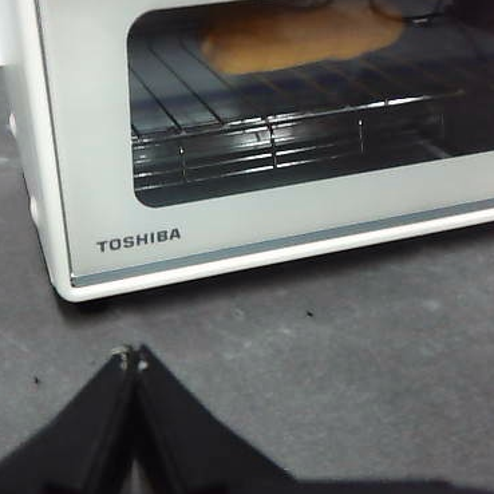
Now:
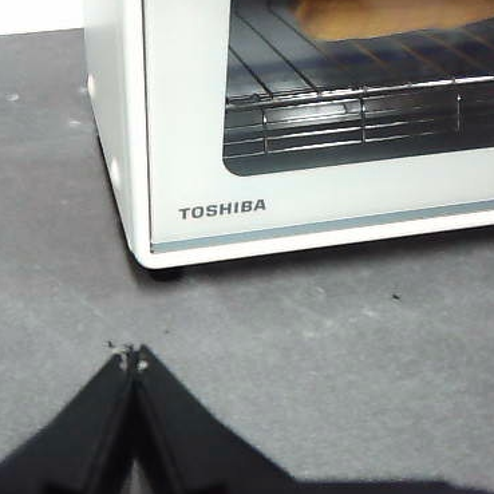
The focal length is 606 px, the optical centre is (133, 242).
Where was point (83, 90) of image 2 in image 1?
[8, 128]
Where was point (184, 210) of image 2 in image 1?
[101, 243]
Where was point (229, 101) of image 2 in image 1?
[139, 136]
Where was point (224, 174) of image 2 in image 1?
[137, 207]
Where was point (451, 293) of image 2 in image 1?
[361, 307]
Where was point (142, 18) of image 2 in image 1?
[43, 63]
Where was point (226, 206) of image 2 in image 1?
[143, 237]
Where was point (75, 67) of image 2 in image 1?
[3, 104]
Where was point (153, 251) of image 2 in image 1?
[74, 284]
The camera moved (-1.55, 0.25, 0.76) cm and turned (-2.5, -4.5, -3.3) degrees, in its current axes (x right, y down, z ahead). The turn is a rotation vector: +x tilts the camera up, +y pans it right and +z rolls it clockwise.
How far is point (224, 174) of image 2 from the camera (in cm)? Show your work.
Same point in image 1: (137, 207)
Lens distortion: small
Corrected for the turn = (137, 207) rotated by (2.5, 4.5, 3.3) degrees = (188, 182)
Parallax in x = 188 - 224 = -36 px
Pixels from centre = 188 - 133 = 55 px
Depth = (focal length * move right - pixels from centre * move ahead) / parallax = (606 * (-1.55) - 55 * 0.76) / (-36) = (-939.3 - 41.8) / (-36) = -981.1 / (-36) = 27.3 cm
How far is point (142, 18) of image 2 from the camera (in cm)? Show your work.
Same point in image 1: (43, 63)
Lens distortion: small
Corrected for the turn = (43, 63) rotated by (2.5, 4.5, 3.3) degrees = (101, 32)
Parallax in x = 101 - 142 = -41 px
Pixels from centre = 101 - 133 = -32 px
Depth = (focal length * move right - pixels from centre * move ahead) / parallax = (606 * (-1.55) - (-32) * 0.76) / (-41) = (-939.3 - (-24.32)) / (-41) = -914.98 / (-41) = 22.3 cm
